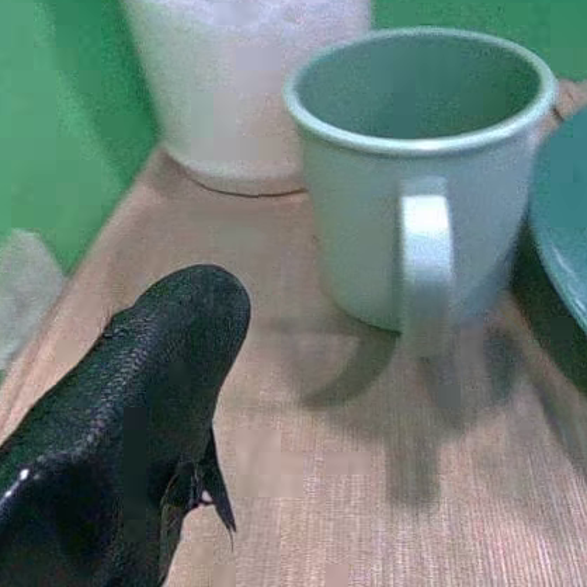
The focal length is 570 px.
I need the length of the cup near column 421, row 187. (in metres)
0.106 metres or so.
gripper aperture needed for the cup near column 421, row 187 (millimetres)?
Around 74 millimetres, I'd say.
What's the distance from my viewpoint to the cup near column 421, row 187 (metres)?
It's roughly 0.159 metres from the lens.
